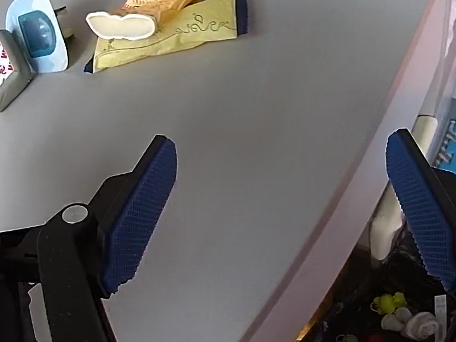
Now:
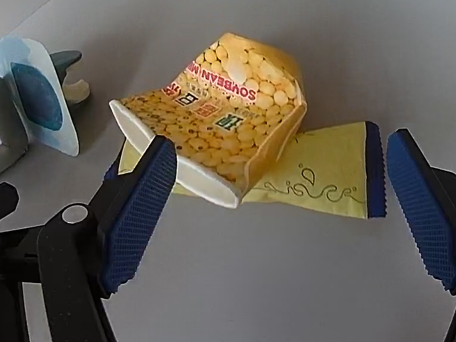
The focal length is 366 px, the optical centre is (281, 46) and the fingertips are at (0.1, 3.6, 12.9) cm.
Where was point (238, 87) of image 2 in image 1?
out of view
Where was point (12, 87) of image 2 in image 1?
[19, 35]
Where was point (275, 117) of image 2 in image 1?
out of view
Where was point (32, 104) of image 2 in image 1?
[35, 41]
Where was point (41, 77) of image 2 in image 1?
[42, 15]
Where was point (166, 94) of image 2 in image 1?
[122, 10]
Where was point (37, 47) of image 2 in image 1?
out of view
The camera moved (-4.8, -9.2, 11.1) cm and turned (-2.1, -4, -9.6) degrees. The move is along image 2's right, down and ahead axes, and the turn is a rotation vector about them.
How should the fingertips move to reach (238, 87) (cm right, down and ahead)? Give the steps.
Same point in image 1: out of view, so can't triangulate
Depth ≈ 18.3 cm
Right of the camera = (x - centre x) × depth / focal length = (238 - 281) × 18.3 / 366 = -2.1 cm
Down from the camera = (y - centre y) × depth / focal length = (87 - 46) × 18.3 / 366 = 2.1 cm
From the fingertips = (right, down, depth) - fingertips = (-2.1, 2.1, 18.3) - (0.1, 3.6, 12.9) = (-2.2, -1.5, 5.4) cm
Between the fingers? no
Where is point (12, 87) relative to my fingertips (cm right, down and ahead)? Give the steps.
Same point in image 1: (19, 35)
Lens distortion: too large to triangulate
Depth ≈ 20.5 cm
Right of the camera ≈ -18.8 cm
Down from the camera ≈ 2.9 cm
From the fingertips = (right, down, depth) - fingertips = (-18.8, 2.9, 20.5) - (0.1, 3.6, 12.9) = (-18.9, -0.7, 7.6) cm
Between the fingers? no
